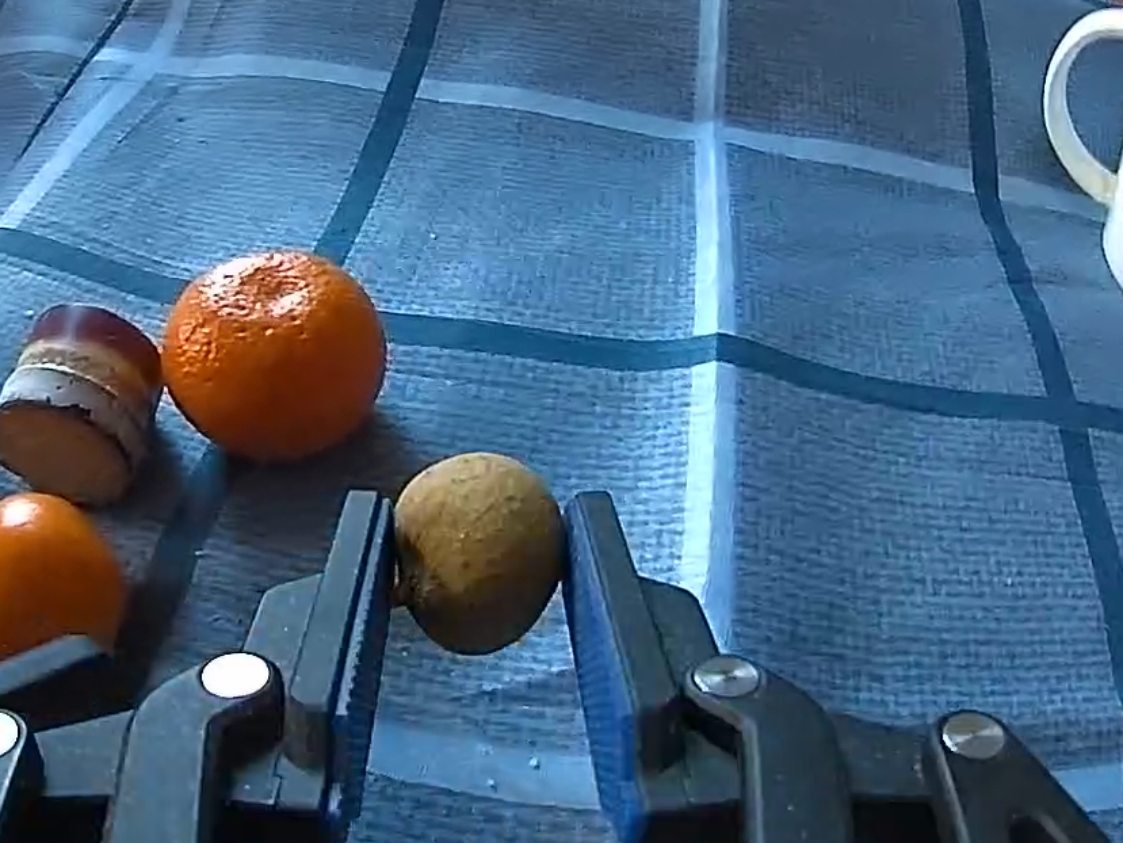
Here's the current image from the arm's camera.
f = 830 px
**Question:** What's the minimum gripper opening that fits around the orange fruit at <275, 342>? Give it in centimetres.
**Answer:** roughly 4.5 cm

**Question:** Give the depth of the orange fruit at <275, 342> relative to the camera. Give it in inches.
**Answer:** Around 6.2 in.

